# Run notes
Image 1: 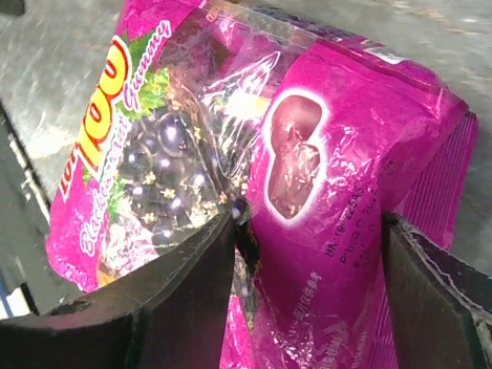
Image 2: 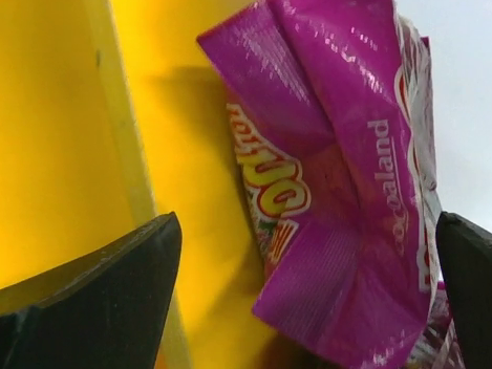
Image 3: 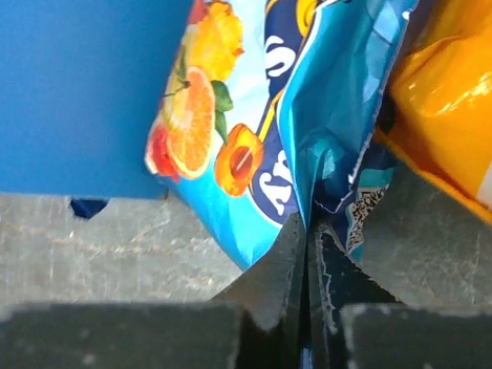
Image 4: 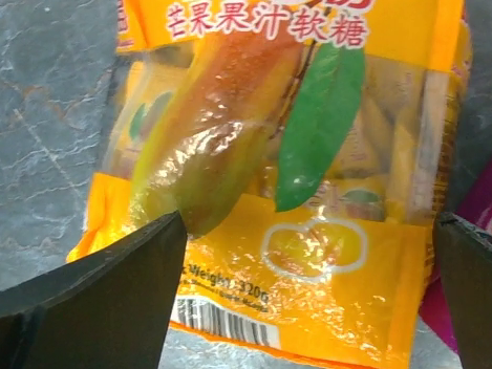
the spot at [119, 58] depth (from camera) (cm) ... 18.0
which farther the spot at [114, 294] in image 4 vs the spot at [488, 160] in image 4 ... spot at [488, 160] in image 4
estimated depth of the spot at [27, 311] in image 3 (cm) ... 3.7
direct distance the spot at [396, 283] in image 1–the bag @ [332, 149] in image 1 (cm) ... 4.0
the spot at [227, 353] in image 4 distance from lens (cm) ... 23.2
